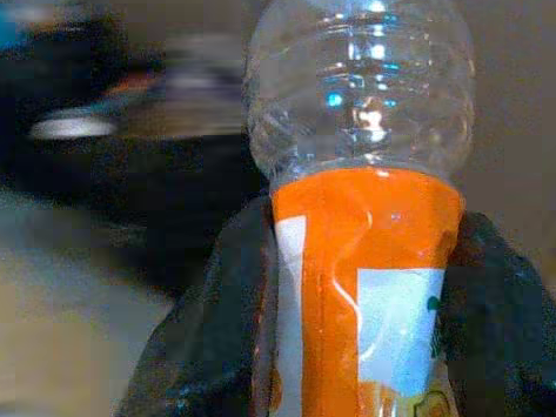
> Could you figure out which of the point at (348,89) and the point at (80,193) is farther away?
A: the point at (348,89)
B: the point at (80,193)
B
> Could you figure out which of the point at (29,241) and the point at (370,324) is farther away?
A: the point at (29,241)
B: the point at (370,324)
A
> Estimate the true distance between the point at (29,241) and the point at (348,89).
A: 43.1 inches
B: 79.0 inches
A
